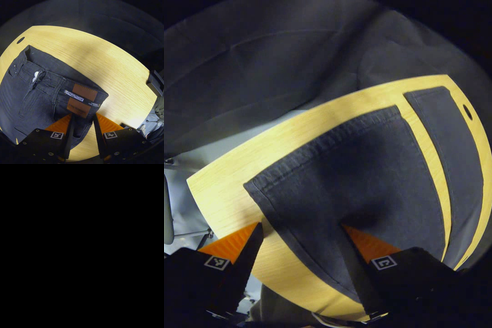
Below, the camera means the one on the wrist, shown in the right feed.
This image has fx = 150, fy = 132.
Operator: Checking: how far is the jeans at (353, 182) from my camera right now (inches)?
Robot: approximately 6 in
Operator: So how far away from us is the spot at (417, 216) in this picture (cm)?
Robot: approximately 17 cm
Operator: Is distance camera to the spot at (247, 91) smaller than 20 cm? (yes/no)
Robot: no
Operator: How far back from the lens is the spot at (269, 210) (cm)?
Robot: approximately 14 cm
